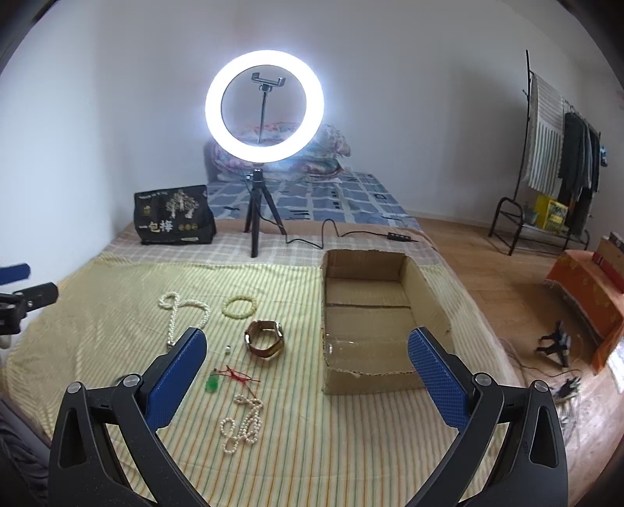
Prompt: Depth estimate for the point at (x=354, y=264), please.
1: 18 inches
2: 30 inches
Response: 1

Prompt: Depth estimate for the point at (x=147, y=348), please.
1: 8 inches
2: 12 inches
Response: 2

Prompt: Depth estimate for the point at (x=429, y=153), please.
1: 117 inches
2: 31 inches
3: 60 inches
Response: 3

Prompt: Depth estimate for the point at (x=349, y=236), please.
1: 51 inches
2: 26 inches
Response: 2

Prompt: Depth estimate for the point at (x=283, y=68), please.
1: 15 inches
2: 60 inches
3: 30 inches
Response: 1

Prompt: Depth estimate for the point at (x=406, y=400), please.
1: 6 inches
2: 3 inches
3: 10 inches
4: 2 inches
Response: 3

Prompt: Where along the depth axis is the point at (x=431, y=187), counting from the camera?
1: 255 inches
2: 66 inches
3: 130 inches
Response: 2

